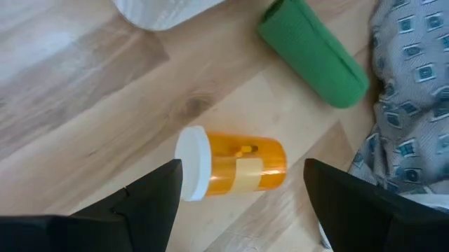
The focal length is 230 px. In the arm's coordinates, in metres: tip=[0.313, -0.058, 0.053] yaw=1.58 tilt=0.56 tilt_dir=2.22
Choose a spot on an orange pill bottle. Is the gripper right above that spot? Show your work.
Orange pill bottle: pixel (231, 166)
Spot straight below the gripper: (223, 160)
Error right in the picture ≈ 0.006 m
Error up in the picture ≈ -0.004 m
Picture right, in the arm's axes = (cos(yaw), sin(yaw)) = (cos(1.58), sin(1.58)) = (-0.009, 1.000)
Picture up, in the arm's axes = (-sin(yaw), cos(yaw)) = (-1.000, -0.009)
Move = error right × picture right + error up × picture up = 0.006 × (-0.009, 1.000) + (-0.004) × (-1.000, -0.009) = (0.004, 0.006) m
Target = tip + move = (0.313, -0.058) + (0.004, 0.006) = (0.317, -0.052) m
Distance to move = √(0.004² + 0.006²) = 0.007 m
Lined up (within 0.02 m)? 0.007 < 0.02, so yes
